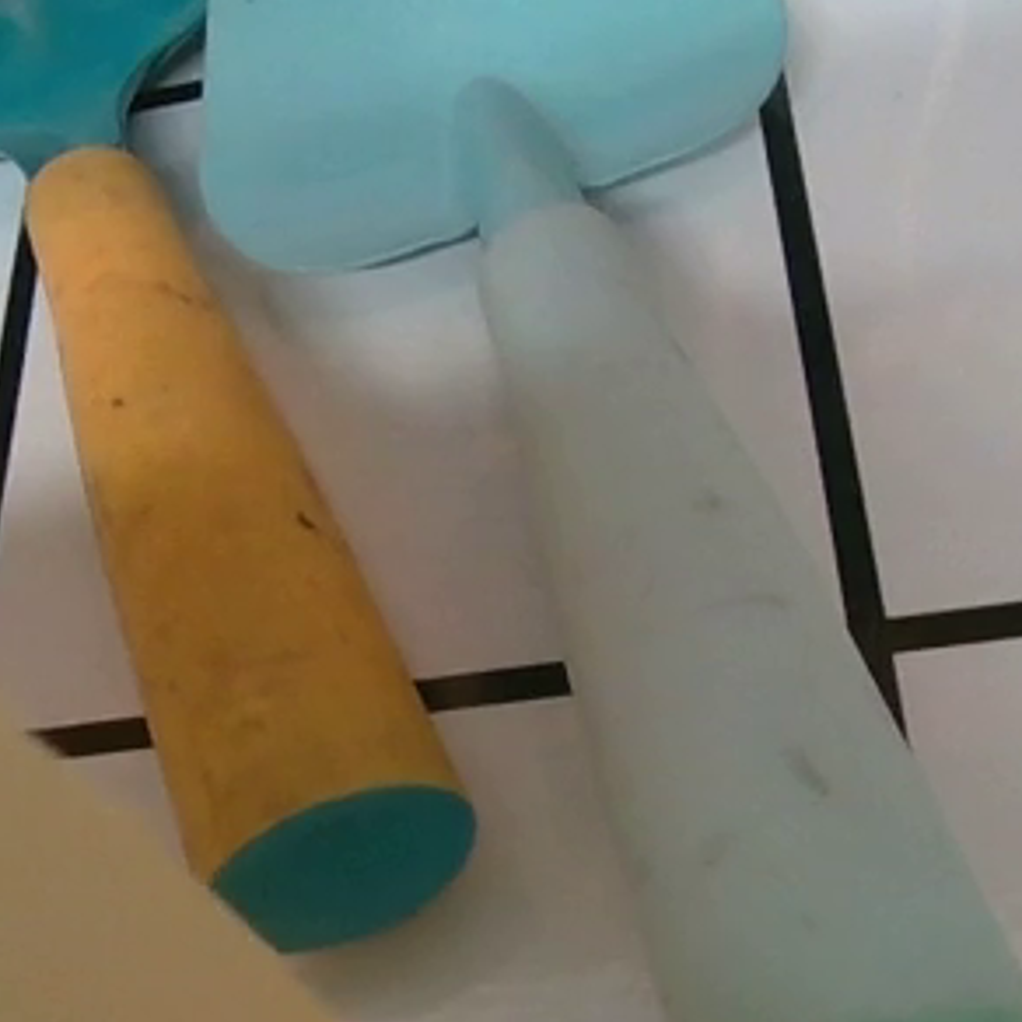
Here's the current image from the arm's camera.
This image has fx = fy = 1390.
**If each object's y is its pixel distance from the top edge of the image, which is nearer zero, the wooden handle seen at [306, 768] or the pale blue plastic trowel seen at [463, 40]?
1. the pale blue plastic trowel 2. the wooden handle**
1. the pale blue plastic trowel

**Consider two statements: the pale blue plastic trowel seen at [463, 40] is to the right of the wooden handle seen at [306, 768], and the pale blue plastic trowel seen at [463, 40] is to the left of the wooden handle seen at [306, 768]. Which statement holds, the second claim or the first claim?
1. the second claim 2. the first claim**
2. the first claim

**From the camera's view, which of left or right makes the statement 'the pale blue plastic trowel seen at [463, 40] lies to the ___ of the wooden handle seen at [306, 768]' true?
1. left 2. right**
2. right

